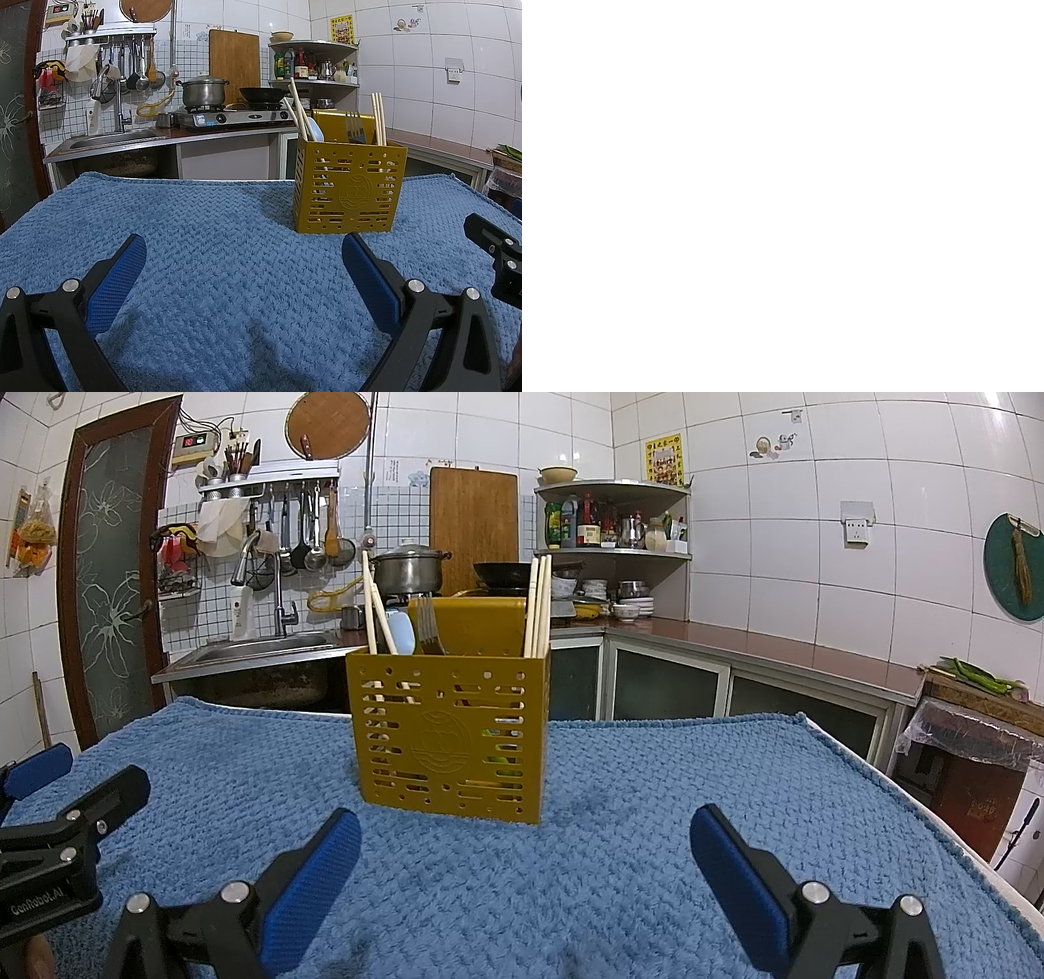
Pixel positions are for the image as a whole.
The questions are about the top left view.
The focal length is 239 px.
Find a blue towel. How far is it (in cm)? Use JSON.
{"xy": [204, 232], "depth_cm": 31.8}
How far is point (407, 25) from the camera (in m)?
1.179
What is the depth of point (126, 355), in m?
0.131
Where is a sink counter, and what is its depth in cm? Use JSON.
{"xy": [119, 147], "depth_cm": 89.3}
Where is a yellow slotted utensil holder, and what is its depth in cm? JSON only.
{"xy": [348, 190], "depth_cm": 29.3}
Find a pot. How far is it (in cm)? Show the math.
Position in the image: (204, 93)
Endpoints: (183, 92), (225, 90)
Span in pixels = √((225 - 183)² + (92 - 90)²) = 42 px
True span ≈ 23.4 cm
Distance = focal length · true span / span in pixels = 239 · 23.4 / 42 = 133.2 cm
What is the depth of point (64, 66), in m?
0.965
